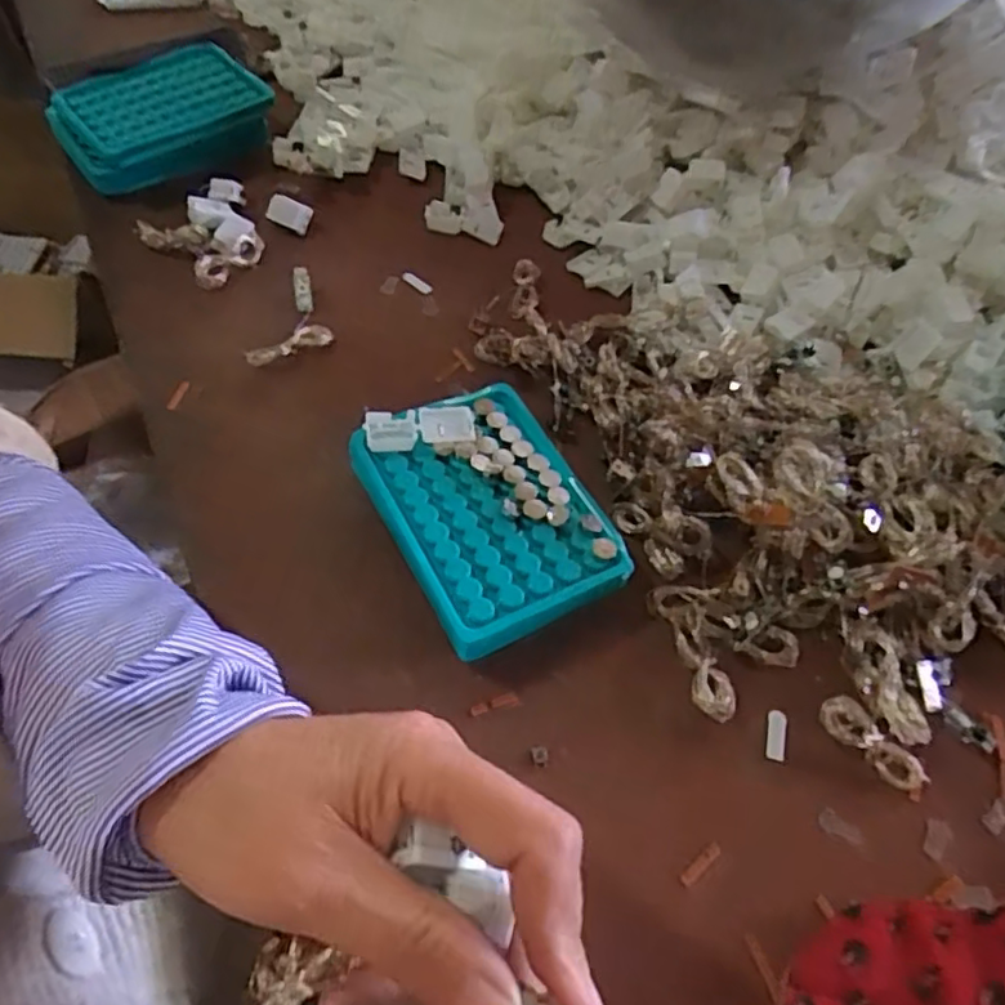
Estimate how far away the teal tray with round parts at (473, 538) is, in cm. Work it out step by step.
Endpoints: (430, 403), (553, 622)
Actual size ≈ 12.9 cm
Size in the image = √((553 − 430)² + (622 − 403)²) = 251 px
Focal length ≈ 760 px
Depth = focal length × actual size / size in the image = 760 × 12.9 / 251 = 39.1 cm
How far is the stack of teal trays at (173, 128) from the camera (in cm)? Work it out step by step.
Endpoints: (64, 153), (268, 85)
Actual size ≈ 15.8 cm
Size in the image = √((268 − 64)² + (153 − 85)²) = 215 px
Depth = focal length × actual size / size in the image = 760 × 15.8 / 215 = 55.9 cm
